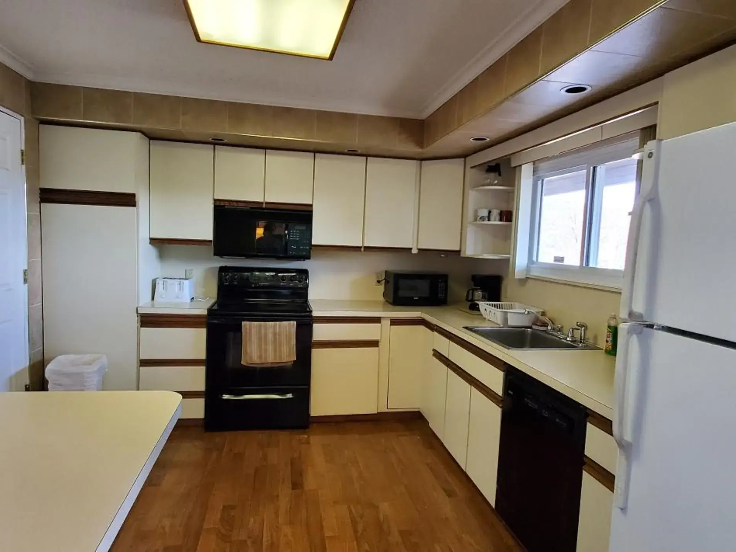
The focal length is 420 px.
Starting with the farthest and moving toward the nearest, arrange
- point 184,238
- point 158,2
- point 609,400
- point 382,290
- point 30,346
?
1. point 382,290
2. point 184,238
3. point 30,346
4. point 158,2
5. point 609,400

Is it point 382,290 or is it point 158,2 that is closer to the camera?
point 158,2

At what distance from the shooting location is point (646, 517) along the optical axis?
1.04 m

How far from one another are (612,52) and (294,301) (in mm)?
2503

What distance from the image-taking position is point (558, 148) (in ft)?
7.50

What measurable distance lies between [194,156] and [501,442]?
2.66m

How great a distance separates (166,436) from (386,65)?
200 centimetres

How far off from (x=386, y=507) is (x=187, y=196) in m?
2.38

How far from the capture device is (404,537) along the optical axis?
1.97m

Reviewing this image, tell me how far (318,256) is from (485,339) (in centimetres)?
175

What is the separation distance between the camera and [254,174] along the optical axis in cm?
307

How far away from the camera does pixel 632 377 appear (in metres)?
1.08

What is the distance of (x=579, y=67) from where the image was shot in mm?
1543

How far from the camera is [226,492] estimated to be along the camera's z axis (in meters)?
2.25

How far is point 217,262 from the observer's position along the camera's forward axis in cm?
337

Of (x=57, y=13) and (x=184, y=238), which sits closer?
(x=57, y=13)

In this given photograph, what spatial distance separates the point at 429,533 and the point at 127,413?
1517 mm

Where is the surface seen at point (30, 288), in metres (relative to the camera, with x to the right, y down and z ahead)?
(-2.02, 0.07, 2.54)

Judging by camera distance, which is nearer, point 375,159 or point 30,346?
point 30,346

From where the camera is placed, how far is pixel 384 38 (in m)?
1.92

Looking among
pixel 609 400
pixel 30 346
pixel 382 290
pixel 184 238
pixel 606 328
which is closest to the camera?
pixel 609 400

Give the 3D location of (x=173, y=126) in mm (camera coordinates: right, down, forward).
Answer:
(-1224, -941, 2667)

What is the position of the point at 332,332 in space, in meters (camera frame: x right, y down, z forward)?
(-0.26, 0.41, 3.04)
